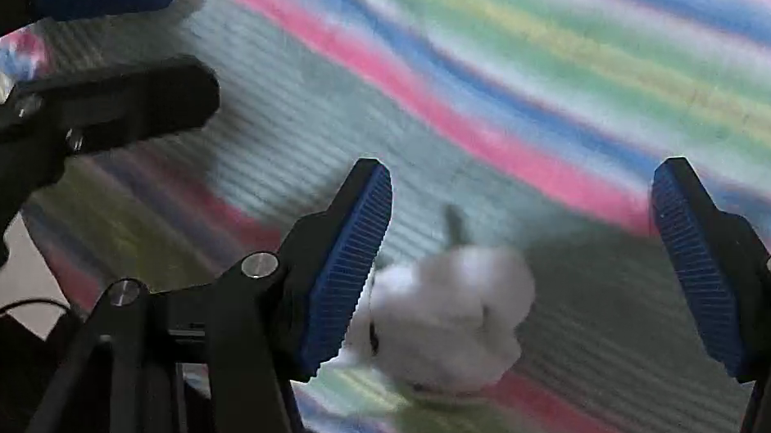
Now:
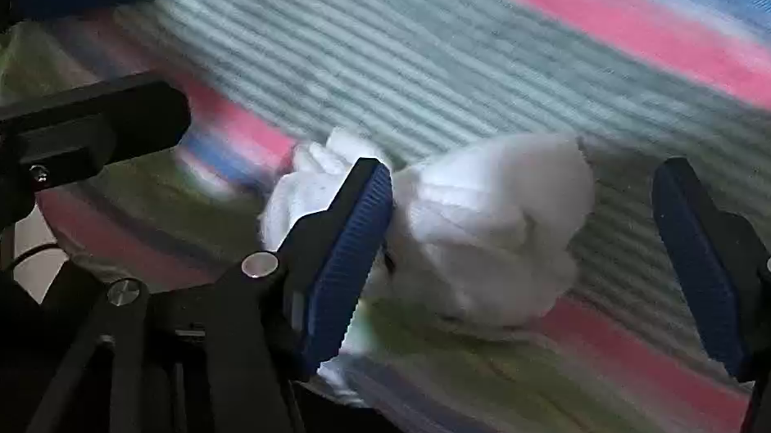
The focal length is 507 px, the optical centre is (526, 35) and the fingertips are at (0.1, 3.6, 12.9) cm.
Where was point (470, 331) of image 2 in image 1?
[435, 398]
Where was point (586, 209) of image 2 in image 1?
[528, 304]
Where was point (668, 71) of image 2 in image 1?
[586, 213]
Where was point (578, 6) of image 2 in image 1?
[518, 160]
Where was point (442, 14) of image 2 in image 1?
[411, 152]
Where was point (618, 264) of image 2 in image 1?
[550, 347]
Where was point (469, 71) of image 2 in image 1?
[432, 198]
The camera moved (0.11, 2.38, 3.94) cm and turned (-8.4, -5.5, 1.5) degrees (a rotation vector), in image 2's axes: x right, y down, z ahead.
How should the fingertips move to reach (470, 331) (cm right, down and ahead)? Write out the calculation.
Same point in image 1: (435, 398)
Lens distortion: too large to triangulate
Estimated depth ≈ 11.0 cm
Right of the camera ≈ -1.4 cm
Down from the camera ≈ 7.4 cm
From the fingertips = (right, down, depth) − fingertips = (-1.4, 7.4, 11.0) − (0.1, 3.6, 12.9) = (-1.5, 3.8, -1.9) cm
Between the fingers? no
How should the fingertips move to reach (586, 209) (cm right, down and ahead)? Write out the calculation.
Same point in image 1: (528, 304)
Lens distortion: too large to triangulate
Estimated depth ≈ 11.2 cm
Right of the camera ≈ 1.4 cm
Down from the camera ≈ 4.0 cm
From the fingertips = (right, down, depth) − fingertips = (1.4, 4.0, 11.2) − (0.1, 3.6, 12.9) = (1.3, 0.4, -1.7) cm
Between the fingers? yes
